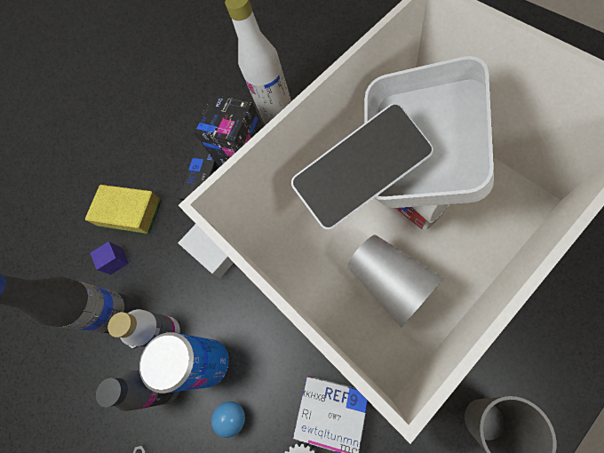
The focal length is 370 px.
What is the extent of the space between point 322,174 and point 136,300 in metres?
0.380

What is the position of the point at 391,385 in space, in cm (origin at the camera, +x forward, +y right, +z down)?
(48.1, 12.0, 21.1)

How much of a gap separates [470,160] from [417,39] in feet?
0.675

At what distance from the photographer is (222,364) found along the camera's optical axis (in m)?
0.506

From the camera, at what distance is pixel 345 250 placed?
558mm

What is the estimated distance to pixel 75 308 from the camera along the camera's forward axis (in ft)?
1.509

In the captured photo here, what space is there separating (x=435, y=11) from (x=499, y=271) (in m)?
0.357

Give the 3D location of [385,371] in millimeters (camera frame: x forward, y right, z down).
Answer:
(488, 113, 196)

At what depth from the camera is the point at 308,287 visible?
1.799 feet

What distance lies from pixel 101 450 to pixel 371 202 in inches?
20.77

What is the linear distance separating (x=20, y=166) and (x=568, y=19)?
1.065 meters

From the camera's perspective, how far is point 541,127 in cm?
46.1

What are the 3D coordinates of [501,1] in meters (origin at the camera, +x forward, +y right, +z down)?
(0.684, 0.382, -0.430)

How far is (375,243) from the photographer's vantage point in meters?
0.480

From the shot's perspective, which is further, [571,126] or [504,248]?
[504,248]

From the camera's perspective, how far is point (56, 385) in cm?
56.6

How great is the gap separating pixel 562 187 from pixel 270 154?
1.375 ft

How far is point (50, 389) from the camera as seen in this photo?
22.25 inches

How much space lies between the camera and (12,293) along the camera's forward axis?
0.398 metres
